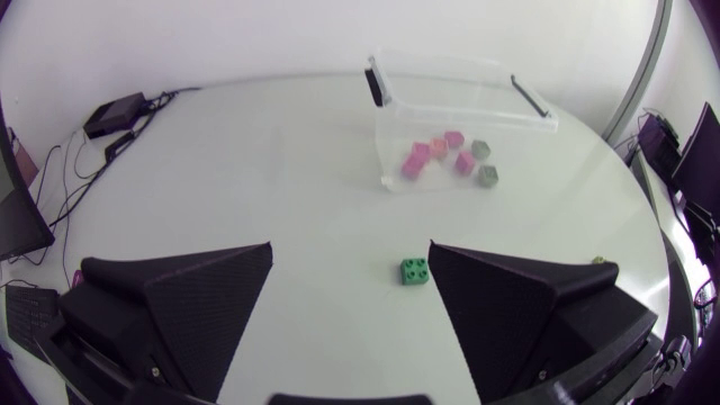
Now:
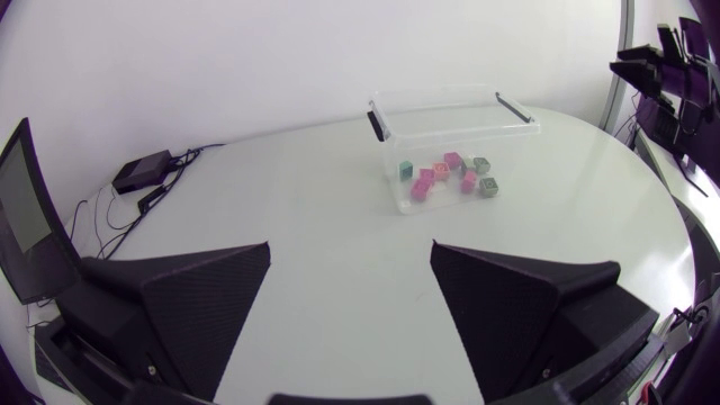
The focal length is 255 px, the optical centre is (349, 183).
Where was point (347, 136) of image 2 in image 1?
[336, 92]
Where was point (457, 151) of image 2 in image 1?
[461, 131]
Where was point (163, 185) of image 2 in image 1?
[132, 130]
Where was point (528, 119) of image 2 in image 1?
[544, 114]
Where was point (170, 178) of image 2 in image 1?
[140, 123]
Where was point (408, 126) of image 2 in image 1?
[408, 92]
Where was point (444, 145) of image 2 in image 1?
[452, 124]
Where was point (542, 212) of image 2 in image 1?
[538, 213]
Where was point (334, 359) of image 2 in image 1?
[294, 352]
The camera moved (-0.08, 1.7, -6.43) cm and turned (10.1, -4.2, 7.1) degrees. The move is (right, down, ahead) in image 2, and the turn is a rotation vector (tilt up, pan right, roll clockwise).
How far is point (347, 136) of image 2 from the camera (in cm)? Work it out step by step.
In image 1: (336, 92)
Lens distortion: small
Corrected for the turn = (336, 92) rotated by (-10.1, 4.2, -7.1) degrees = (347, 141)
Parallax in y = 141 - 136 = 5 px, too small to triangulate
Estimated depth ≈ 69.4 cm
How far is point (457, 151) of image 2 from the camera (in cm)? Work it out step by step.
In image 1: (461, 131)
Lens distortion: too large to triangulate
Estimated depth ≈ 35.9 cm
